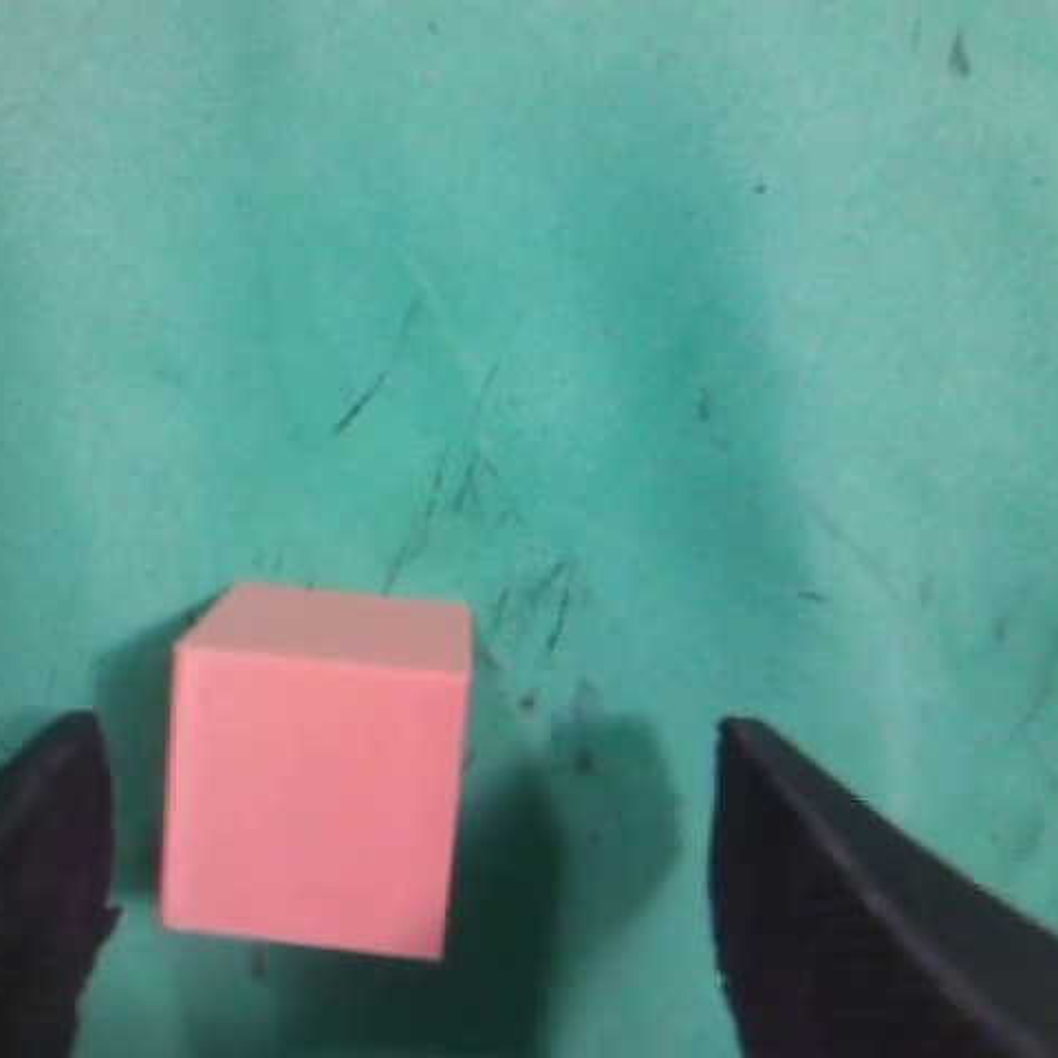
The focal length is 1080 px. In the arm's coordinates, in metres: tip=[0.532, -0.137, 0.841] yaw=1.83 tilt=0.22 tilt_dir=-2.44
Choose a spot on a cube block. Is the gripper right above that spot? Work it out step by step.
Cube block: at (320, 770)
Where the gripper would land: (404, 716)
Gap right in the image: about -0.008 m
Gap up in the image: about -0.003 m
Image right, in the arm's axes = (cos(yaw), sin(yaw)) = (cos(1.83), sin(1.83)) = (-0.256, 0.967)
Image up, in the arm's axes = (-sin(yaw), cos(yaw)) = (-0.967, -0.256)
Move = gap right * image right + gap up * image up = -0.008 * (-0.256, 0.967) + (-0.003) * (-0.967, -0.256) = (0.005, -0.007) m
Target = tip + move = (0.532, -0.137) + (0.005, -0.007) = (0.537, -0.144) m
Distance to move = sqrt(0.005^2 + (-0.007)^2) = 0.009 m
Lined up (within 0.02 m)? 0.009 < 0.02, so yes
